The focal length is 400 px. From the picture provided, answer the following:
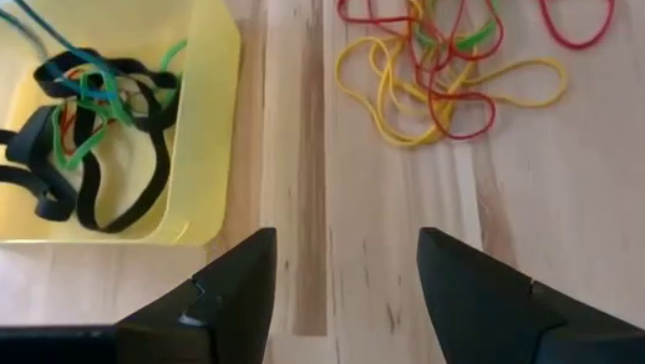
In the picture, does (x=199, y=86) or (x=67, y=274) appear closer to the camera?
(x=199, y=86)

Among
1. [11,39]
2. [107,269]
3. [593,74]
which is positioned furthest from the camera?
[11,39]

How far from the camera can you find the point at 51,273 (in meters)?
0.30

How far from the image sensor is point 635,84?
0.21 metres

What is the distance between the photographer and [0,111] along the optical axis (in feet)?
1.20

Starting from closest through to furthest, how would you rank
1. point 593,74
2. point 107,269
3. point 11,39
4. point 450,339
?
1. point 450,339
2. point 593,74
3. point 107,269
4. point 11,39

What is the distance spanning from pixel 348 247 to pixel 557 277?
0.11m

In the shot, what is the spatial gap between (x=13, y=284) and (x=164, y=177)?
0.514 feet

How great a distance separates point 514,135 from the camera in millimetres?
224

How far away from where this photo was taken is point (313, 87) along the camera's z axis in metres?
0.27

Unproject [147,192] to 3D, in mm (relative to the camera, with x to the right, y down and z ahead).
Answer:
(-122, 7, 279)

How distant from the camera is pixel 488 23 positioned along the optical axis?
0.800 ft

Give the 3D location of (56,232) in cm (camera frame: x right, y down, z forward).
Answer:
(-20.7, 3.9, 30.9)

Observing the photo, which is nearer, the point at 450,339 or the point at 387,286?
the point at 450,339

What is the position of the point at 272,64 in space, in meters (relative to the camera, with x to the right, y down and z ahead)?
(-0.037, -0.085, 0.290)

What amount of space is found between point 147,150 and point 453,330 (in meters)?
0.28

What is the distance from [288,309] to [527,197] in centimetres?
14.7

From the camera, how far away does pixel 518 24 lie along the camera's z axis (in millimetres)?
240

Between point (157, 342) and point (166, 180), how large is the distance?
26.5 centimetres

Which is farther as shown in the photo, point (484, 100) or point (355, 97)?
point (355, 97)

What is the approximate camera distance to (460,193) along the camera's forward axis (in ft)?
0.74

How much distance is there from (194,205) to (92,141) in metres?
0.13

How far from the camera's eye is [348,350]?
222 millimetres
